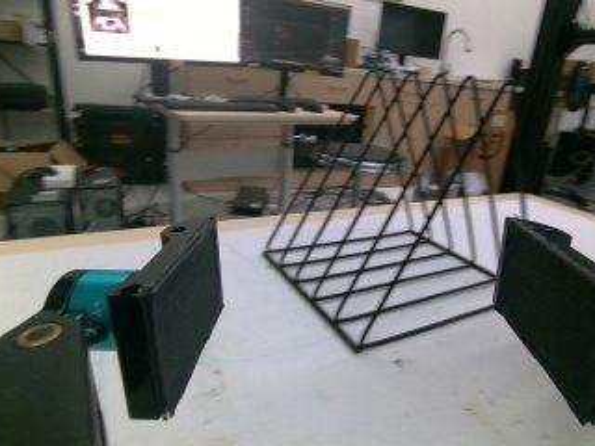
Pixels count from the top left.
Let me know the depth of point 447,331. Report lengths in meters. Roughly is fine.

~0.30 m

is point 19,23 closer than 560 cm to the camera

yes

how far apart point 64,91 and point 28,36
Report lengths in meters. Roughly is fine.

~0.38 m

